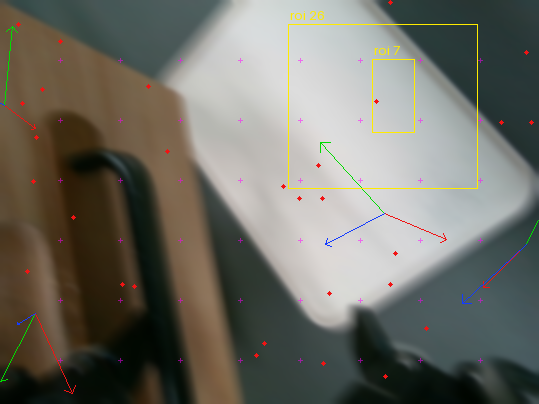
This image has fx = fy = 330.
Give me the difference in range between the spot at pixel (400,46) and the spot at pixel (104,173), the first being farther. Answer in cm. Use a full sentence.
From the viewpoint, the spot at pixel (400,46) is farther than the spot at pixel (104,173) by approximately 17.6 cm.
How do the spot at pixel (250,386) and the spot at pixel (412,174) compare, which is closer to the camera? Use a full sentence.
Between the spot at pixel (250,386) and the spot at pixel (412,174), the one that comes first in depth is the spot at pixel (412,174).
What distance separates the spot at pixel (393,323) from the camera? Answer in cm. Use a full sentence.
Measured from the camera, the spot at pixel (393,323) is 35.4 cm away.
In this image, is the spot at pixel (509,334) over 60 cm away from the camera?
No.
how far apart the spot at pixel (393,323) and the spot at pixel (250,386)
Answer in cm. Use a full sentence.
As the crow flies, the spot at pixel (393,323) to the spot at pixel (250,386) is 20.5 cm.
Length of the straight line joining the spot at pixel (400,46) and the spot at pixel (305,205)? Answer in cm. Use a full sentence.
The spot at pixel (400,46) and the spot at pixel (305,205) sit about 19.7 cm from each other.
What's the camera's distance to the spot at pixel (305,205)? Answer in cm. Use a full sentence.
The spot at pixel (305,205) lies at roughly 37.9 cm from the camera.
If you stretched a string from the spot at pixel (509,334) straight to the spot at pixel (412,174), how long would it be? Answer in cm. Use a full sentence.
From the spot at pixel (509,334) to the spot at pixel (412,174) it is 18.4 cm.
